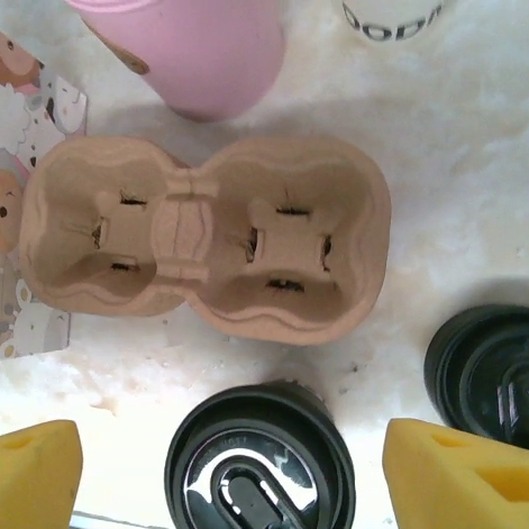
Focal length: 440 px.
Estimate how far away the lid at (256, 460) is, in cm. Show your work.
Actual span ≈ 8.5 cm
Edge pixels: (166, 460), (349, 460)
Span in the image = 349 - 166 = 183 px
Depth = focal length * actual span / span in the image = 440 * 8.5 / 183 = 20.4 cm
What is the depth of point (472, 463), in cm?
7.0
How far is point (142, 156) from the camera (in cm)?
25.3
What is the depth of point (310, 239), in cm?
26.1
